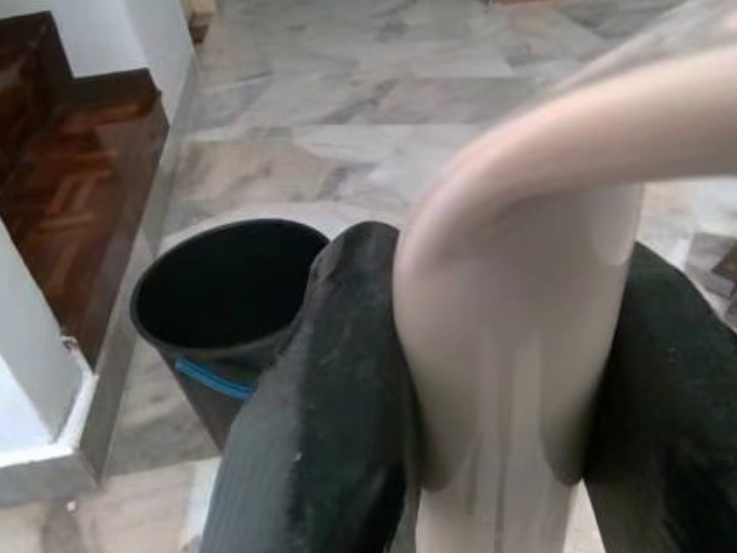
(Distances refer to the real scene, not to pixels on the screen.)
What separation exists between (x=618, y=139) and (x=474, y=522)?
50 mm

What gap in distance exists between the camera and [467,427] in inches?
2.81

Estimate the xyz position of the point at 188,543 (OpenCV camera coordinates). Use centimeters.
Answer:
(-24.6, 36.5, 97.6)

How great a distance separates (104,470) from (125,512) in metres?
0.093

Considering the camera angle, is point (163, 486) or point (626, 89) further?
point (163, 486)

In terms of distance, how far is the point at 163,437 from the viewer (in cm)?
113.1

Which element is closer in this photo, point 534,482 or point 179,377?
point 534,482

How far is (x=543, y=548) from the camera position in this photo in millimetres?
96

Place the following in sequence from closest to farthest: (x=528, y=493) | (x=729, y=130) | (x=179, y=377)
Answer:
(x=729, y=130), (x=528, y=493), (x=179, y=377)

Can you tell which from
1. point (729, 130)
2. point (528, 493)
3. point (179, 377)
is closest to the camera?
point (729, 130)

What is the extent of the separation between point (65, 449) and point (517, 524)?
1059 mm

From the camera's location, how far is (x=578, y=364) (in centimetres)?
6.8

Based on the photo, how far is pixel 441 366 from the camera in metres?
0.066

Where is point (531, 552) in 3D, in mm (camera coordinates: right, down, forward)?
(22, 37, 95)

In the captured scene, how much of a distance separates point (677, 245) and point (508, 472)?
1.372 meters

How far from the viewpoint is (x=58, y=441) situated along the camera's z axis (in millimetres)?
1026

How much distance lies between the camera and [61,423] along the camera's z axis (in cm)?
104.1

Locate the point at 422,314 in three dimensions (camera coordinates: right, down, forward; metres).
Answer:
(0.005, 0.003, 0.064)

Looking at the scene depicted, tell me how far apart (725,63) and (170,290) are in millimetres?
1043

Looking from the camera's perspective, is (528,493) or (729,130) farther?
(528,493)

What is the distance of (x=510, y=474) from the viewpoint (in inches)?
3.11

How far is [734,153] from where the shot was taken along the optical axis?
6.5 cm
